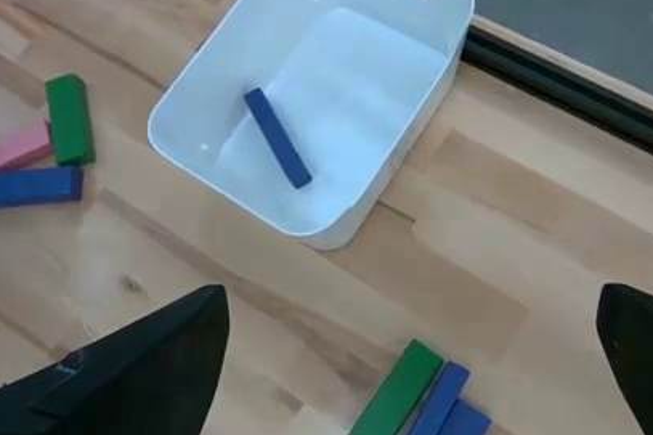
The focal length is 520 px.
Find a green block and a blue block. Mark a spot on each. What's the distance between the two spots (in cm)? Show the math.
Green block: at (401, 389), depth ≈ 32.8 cm
Blue block: at (451, 379), depth ≈ 31.8 cm
Offset in the image plane ≈ 3.1 cm
Depth offset = 32.8 - 31.8 = 1.0 cm
Total distance = sqrt(offset in the image plane^2 + depth offset^2) = sqrt(3.1^2 + 1.0^2) = 3.3 cm
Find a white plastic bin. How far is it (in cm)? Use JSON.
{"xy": [334, 39], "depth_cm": 41.2}
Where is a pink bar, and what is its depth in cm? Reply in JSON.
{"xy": [13, 153], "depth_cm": 40.0}
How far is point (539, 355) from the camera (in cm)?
33.9
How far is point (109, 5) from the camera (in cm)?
44.9
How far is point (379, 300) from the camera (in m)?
0.359
